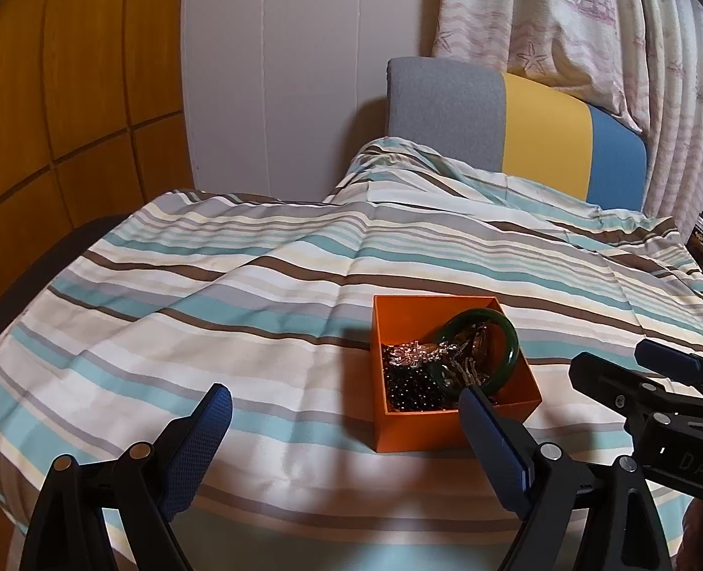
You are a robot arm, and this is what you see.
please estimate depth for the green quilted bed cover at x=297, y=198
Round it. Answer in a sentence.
The camera can't see the green quilted bed cover from here.

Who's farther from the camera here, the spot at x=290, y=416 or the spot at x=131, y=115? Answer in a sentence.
The spot at x=131, y=115 is more distant.

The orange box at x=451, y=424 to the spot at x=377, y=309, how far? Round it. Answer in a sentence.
They're about 4 inches apart.

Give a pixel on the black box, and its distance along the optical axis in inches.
I don't see any black box in this image.

